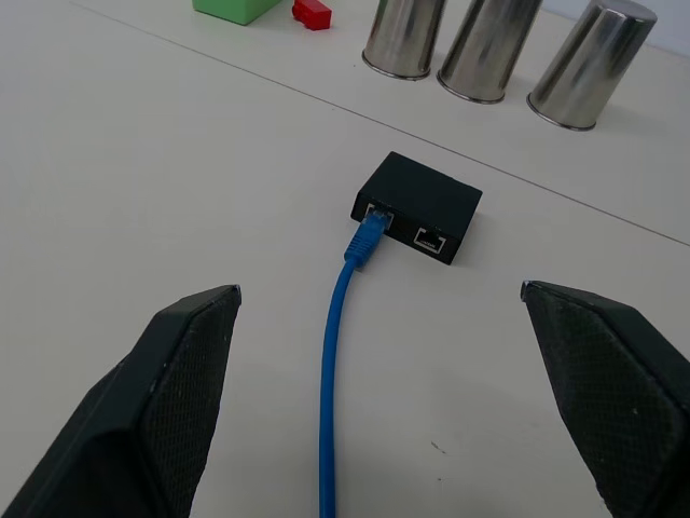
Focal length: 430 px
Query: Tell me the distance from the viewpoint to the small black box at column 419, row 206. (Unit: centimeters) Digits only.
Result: 21.0
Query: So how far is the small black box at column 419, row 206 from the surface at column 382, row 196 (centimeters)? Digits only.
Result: 1.9
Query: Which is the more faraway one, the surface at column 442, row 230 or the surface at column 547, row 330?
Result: surface at column 442, row 230
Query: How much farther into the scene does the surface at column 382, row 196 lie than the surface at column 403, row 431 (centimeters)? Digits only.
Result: 5.9
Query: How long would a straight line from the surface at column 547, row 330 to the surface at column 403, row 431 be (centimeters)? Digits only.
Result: 7.6
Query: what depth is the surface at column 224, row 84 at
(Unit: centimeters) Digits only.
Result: 29.7
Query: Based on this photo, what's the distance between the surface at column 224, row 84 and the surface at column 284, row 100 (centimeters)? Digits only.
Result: 4.3
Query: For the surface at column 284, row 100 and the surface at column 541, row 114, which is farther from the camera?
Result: surface at column 541, row 114
